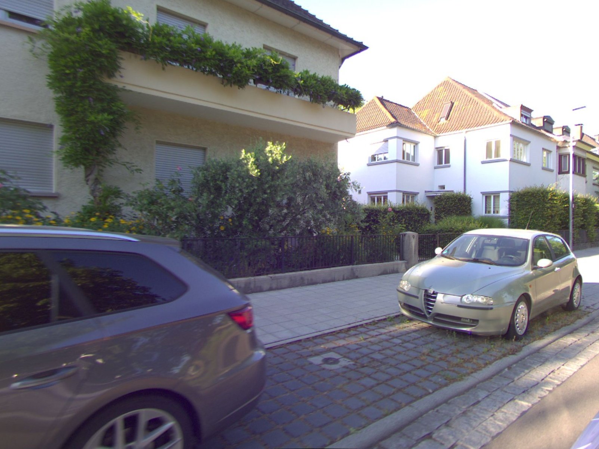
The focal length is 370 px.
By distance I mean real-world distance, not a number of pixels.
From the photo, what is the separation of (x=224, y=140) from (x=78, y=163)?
11.5 ft

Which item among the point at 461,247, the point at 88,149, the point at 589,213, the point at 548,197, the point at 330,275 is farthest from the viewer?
the point at 589,213

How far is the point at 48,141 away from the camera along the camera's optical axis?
25.5 feet

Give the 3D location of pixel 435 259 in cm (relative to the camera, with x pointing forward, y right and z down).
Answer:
(587, 220, 54)

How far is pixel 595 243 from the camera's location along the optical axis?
21095 mm

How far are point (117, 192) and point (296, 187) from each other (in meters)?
3.67

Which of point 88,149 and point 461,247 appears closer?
point 461,247

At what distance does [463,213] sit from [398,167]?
4.52 metres

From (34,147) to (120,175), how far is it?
1.59 meters

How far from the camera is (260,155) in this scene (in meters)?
7.81

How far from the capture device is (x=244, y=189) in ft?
25.3

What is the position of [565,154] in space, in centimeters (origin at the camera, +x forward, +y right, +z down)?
(2557, 1905, -479)

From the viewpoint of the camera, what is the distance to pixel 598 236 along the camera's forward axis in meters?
21.9

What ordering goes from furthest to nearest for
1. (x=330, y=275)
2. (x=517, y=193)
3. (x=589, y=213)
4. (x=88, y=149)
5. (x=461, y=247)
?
(x=589, y=213) > (x=517, y=193) > (x=330, y=275) > (x=88, y=149) > (x=461, y=247)

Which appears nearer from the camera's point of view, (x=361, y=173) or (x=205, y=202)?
(x=205, y=202)

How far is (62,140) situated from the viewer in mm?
7110

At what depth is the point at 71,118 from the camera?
22.8 ft

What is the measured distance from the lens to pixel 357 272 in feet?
29.5

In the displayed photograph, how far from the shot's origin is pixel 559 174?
25292 millimetres

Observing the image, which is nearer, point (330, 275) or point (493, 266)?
point (493, 266)

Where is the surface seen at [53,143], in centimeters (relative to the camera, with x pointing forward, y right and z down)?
(768, -490, -155)

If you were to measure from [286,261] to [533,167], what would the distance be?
20140mm

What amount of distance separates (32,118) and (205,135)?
11.7 feet
